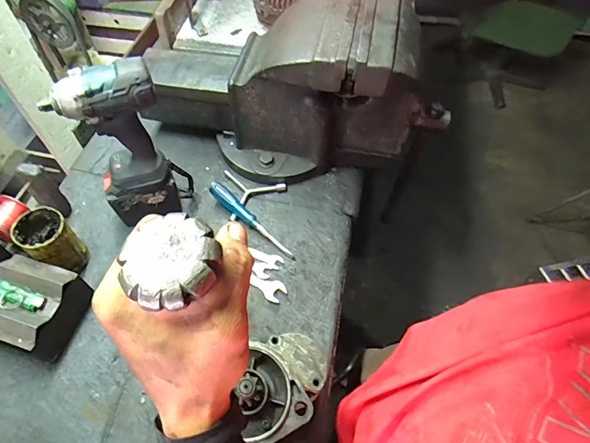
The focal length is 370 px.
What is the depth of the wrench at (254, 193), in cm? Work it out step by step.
Opposite edges: (223, 171), (287, 189)
True span parallel to the image plane ≈ 12.6 cm
Span in pixels = sqrt((287 - 223)^2 + (189 - 171)^2) = 66 px
Distance = focal length * true span / span in pixels = 370 * 12.6 / 66 = 70.6 cm
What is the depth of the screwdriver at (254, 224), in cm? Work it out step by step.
Opposite edges: (211, 182), (291, 259)
True span parallel to the image plane ≈ 20.0 cm
Span in pixels = sqrt((291 - 211)^2 + (259 - 182)^2) = 111 px
Distance = focal length * true span / span in pixels = 370 * 20.0 / 111 = 66.7 cm
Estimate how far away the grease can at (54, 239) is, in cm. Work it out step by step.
Opposite edges: (20, 216), (84, 269)
True span parallel to the image plane ≈ 13.8 cm
Span in pixels = sqrt((84 - 20)^2 + (269 - 216)^2) = 83 px
Distance = focal length * true span / span in pixels = 370 * 13.8 / 83 = 61.5 cm
